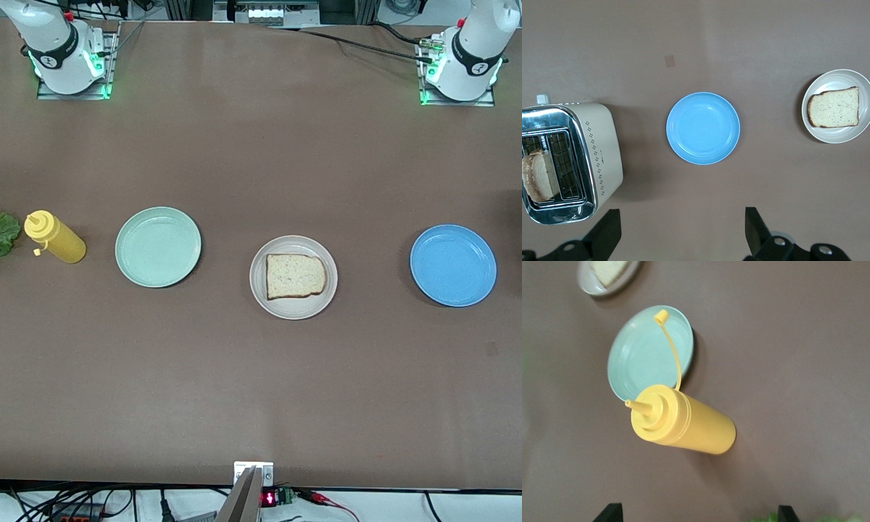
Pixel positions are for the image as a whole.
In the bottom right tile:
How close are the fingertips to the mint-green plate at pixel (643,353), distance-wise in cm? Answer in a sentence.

Measured from the fingertips, the mint-green plate at pixel (643,353) is 42.6 cm away.

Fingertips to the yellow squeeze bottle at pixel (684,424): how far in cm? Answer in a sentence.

The gap between the jaw tips and the yellow squeeze bottle at pixel (684,424) is about 12.6 cm.

